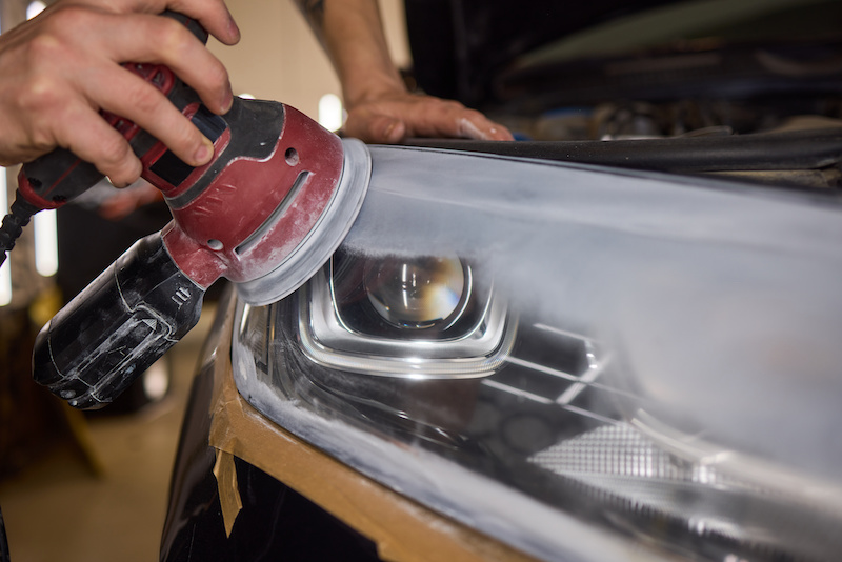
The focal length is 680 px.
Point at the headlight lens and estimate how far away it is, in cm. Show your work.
Pixel: (418, 290)
Opposite edges: (363, 286), (469, 293)
Size in the image = √((469 - 363)² + (293 - 286)²) = 106 px
Physical size ≈ 6.8 cm
Depth = focal length × physical size / size in the image = 680 × 6.8 / 106 = 43.6 cm
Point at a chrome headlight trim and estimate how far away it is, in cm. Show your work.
Pixel: (401, 353)
Opposite edges: (300, 332), (510, 350)
Size in the image = √((510 - 300)² + (350 - 332)²) = 211 px
Physical size ≈ 13.3 cm
Depth = focal length × physical size / size in the image = 680 × 13.3 / 211 = 42.9 cm
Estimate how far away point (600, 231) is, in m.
0.371
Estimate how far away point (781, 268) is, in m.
0.334
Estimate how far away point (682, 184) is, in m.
0.360
